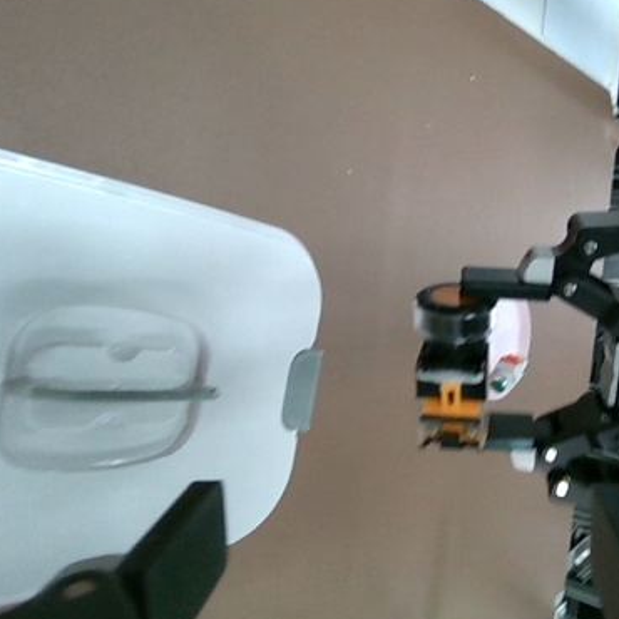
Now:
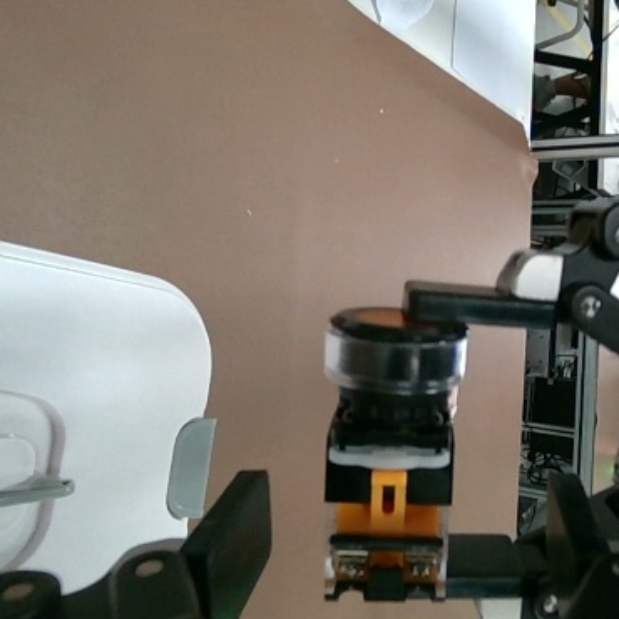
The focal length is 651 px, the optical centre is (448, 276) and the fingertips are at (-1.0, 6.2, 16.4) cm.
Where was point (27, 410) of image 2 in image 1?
[183, 331]
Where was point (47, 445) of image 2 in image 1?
[196, 360]
